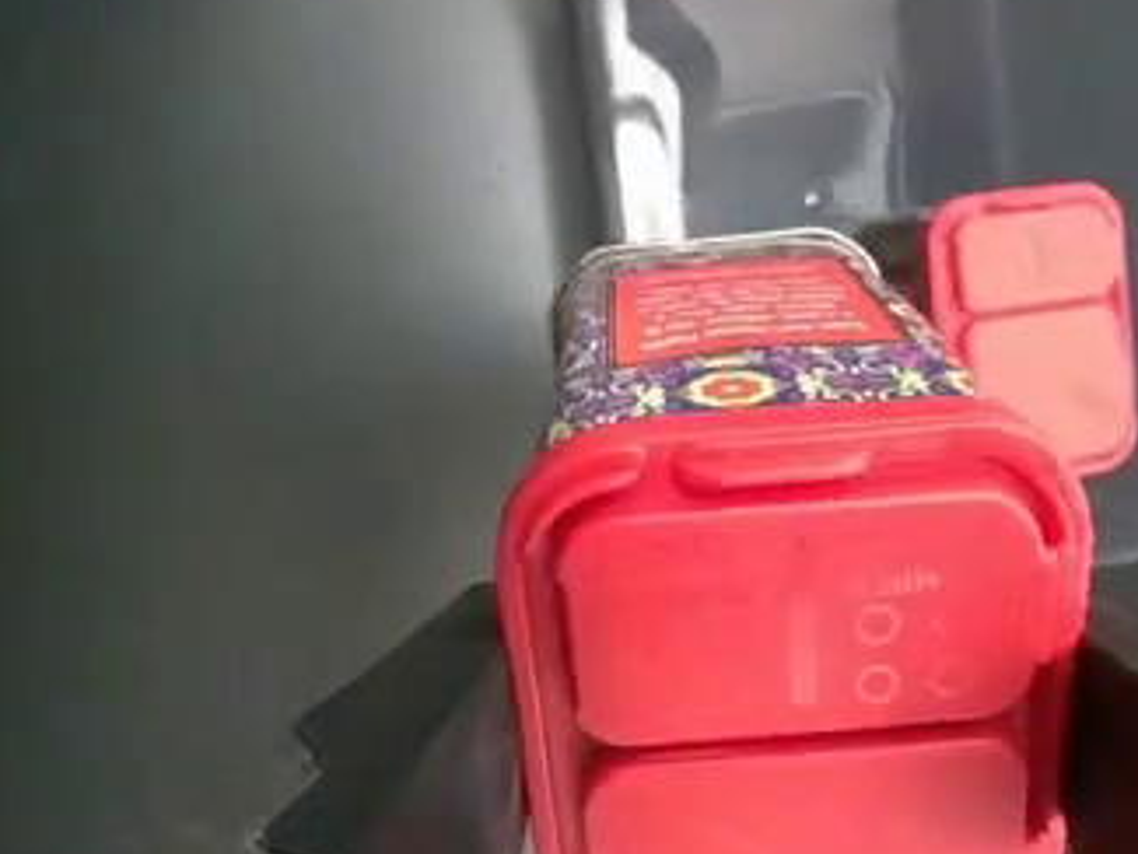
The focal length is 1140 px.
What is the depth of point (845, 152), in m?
0.334
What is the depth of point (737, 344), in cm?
10.3
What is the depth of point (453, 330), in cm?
31.2
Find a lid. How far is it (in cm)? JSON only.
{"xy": [544, 754], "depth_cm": 8.7}
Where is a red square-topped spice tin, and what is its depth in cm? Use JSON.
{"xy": [793, 722], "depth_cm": 8.5}
